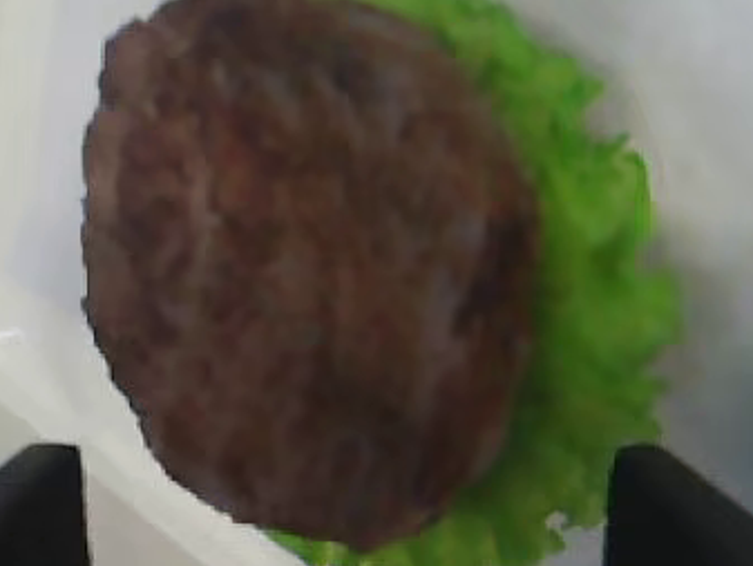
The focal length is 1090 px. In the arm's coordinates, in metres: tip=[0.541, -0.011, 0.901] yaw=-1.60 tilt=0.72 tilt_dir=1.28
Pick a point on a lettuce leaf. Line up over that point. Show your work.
Lettuce leaf: pixel (608, 309)
Spot straight below the gripper: (585, 387)
Offset right in the image ≈ 0.003 m
Offset up in the image ≈ 0.013 m
Image right, in the arm's axes = (cos(yaw), sin(yaw)) = (cos(-1.60), sin(-1.60)) = (-0.029, -1.000)
Image up, in the arm's axes = (-sin(yaw), cos(yaw)) = (1.000, -0.029)
Move = offset right × image right + offset up × image up = 0.003 × (-0.029, -1.000) + 0.013 × (1.000, -0.029) = (0.013, -0.003) m
New position = tip + move = (0.541, -0.011) + (0.013, -0.003) = (0.554, -0.014) m
Distance to move = √(0.013² + (-0.003)²) = 0.013 m
Lined up already (within 0.02 m)? 0.013 < 0.02, so yes
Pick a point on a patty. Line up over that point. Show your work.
Patty: pixel (311, 236)
Spot straight below the gripper: (585, 387)
Offset right in the image ≈ -0.036 m
Offset up in the image ≈ 0.022 m
Image right, in the arm's axes = (cos(yaw), sin(yaw)) = (cos(-1.60), sin(-1.60)) = (-0.029, -1.000)
Image up, in the arm's axes = (-sin(yaw), cos(yaw)) = (1.000, -0.029)
Move = offset right × image right + offset up × image up = -0.036 × (-0.029, -1.000) + 0.022 × (1.000, -0.029) = (0.023, 0.035) m
New position = tip + move = (0.541, -0.011) + (0.023, 0.035) = (0.564, 0.024) m
Distance to move = √(0.023² + 0.035²) = 0.042 m
Lined up already (within 0.02 m)? 0.042 ≥ 0.02, so no
